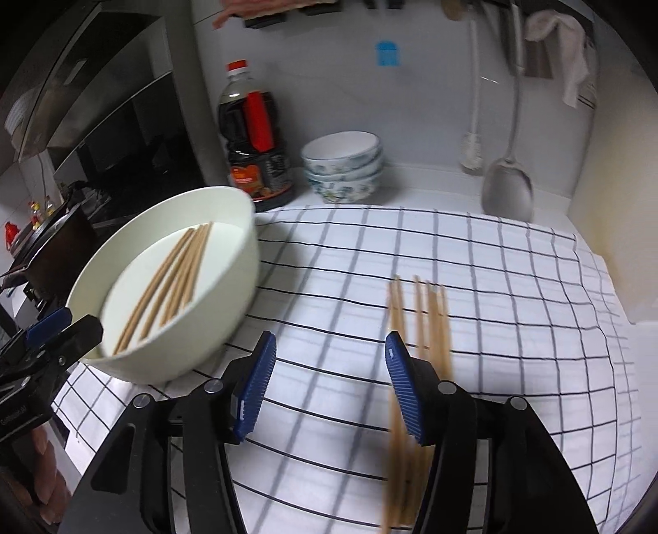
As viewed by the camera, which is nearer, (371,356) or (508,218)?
(371,356)

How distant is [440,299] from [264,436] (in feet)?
0.675

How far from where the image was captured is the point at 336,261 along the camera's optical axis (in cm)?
29.6

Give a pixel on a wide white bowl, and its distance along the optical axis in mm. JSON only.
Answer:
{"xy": [230, 288], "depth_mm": 198}

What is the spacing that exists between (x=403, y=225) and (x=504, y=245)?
141 mm

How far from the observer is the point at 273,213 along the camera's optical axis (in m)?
0.382

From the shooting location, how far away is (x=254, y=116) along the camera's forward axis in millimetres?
293

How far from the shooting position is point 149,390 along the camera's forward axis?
0.633 feet

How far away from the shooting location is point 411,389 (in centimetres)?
7.6

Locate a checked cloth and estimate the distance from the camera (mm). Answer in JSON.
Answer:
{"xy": [514, 288], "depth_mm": 235}

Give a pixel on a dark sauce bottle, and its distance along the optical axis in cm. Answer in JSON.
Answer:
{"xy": [257, 139], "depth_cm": 32.1}

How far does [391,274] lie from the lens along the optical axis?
27.2 centimetres

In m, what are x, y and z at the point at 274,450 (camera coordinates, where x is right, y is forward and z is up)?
(-0.042, 0.156, -0.128)

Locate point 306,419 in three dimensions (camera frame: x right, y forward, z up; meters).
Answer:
(-0.018, 0.176, -0.108)

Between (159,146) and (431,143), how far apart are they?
50.5 cm

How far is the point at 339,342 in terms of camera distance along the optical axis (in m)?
0.223

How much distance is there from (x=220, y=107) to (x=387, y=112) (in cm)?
26.2

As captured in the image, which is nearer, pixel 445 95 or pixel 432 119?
pixel 445 95

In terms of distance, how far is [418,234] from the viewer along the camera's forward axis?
0.984ft

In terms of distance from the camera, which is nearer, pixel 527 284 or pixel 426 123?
pixel 527 284

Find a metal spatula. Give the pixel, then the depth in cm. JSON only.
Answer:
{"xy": [508, 189], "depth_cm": 27.9}
